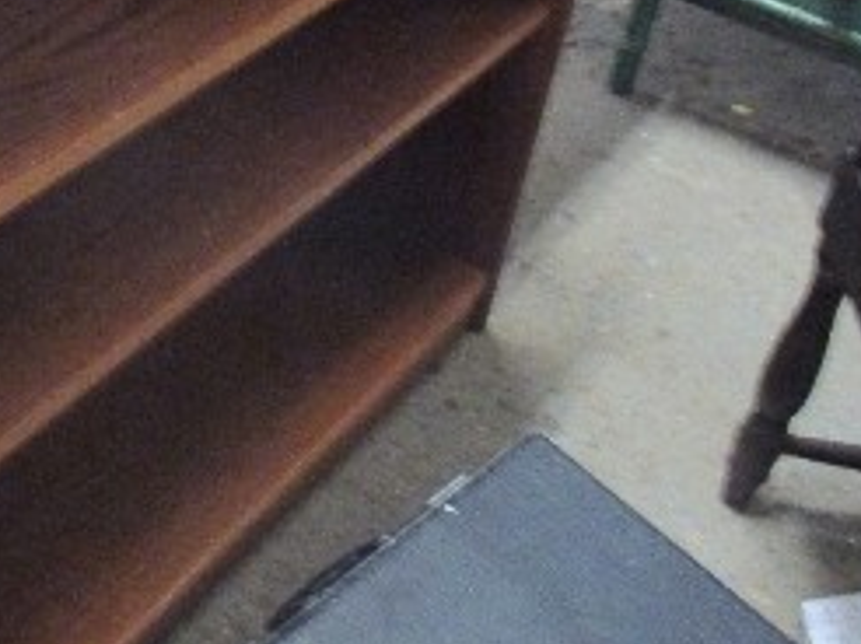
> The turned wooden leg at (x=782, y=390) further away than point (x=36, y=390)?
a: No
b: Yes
b: Yes
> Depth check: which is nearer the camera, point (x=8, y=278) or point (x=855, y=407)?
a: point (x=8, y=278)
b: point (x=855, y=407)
a: point (x=8, y=278)
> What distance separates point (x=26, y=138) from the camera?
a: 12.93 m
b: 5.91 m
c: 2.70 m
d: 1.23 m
d: 1.23 m
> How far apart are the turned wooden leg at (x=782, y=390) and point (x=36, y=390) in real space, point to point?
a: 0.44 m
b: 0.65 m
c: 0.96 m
b: 0.65 m
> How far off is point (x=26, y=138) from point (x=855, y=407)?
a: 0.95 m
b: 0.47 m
a: 0.95 m
